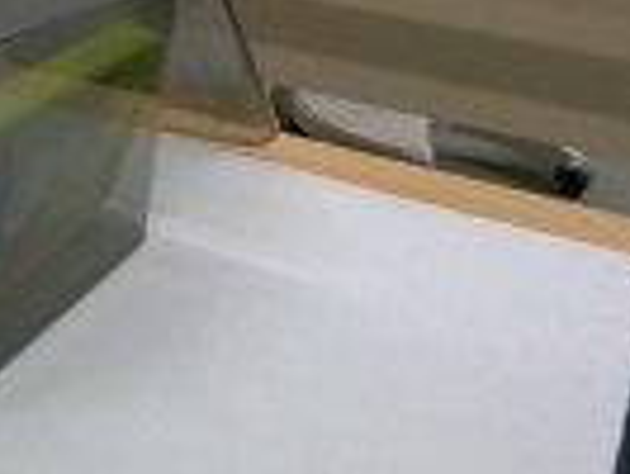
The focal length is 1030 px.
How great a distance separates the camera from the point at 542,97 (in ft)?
4.811

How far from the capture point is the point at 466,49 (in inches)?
57.73

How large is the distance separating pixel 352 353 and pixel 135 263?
83 millimetres

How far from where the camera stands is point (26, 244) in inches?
10.93

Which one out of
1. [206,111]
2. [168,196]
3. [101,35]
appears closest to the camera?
[101,35]

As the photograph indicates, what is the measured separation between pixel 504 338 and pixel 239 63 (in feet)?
0.504

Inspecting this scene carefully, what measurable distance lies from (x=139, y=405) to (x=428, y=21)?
1.247 metres

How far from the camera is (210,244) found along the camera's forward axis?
379 mm

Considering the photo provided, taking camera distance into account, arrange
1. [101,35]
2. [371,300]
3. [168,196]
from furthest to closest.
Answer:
1. [168,196]
2. [371,300]
3. [101,35]

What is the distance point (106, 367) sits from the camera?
11.61 inches

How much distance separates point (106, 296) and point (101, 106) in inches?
2.62

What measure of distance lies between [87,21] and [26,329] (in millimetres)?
90

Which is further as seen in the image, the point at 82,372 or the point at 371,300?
the point at 371,300

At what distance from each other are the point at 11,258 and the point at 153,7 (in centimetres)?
9.6

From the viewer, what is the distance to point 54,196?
11.31 inches

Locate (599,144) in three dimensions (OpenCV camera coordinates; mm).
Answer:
(359, -121, 1472)

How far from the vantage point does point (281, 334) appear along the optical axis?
13.00 inches

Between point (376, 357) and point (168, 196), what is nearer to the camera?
point (376, 357)

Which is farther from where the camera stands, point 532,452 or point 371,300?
point 371,300

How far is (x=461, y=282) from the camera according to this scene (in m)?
0.387

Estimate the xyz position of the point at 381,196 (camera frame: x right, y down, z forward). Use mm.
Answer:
(25, -17, 445)

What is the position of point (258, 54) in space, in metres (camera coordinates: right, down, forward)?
(-0.088, -0.271, 1.553)

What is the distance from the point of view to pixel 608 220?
520 millimetres
